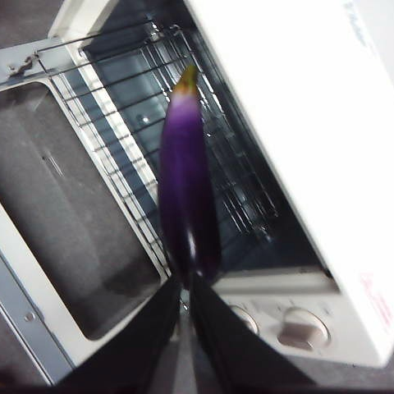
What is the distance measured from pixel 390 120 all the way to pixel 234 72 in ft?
0.622

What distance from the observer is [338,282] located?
0.832ft

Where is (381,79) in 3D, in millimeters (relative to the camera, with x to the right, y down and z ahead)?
(169, -108, 348)

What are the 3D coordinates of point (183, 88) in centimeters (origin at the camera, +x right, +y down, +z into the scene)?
(-1.2, -9.8, 33.1)

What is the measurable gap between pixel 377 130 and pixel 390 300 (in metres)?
0.141

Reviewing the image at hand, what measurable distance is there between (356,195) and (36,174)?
0.278 meters

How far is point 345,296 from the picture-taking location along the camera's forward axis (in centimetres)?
25.4

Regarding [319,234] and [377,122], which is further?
[377,122]

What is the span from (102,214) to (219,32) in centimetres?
22.0

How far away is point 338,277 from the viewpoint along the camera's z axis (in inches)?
9.93

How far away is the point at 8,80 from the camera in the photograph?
0.319 m

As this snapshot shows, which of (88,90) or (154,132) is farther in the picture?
(154,132)

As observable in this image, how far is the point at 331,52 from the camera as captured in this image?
0.303 m

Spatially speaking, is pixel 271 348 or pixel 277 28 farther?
pixel 277 28

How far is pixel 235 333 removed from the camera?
83mm

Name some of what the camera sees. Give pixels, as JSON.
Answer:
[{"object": "eggplant", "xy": [186, 181]}]

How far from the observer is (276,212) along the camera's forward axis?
443 millimetres

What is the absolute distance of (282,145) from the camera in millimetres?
244
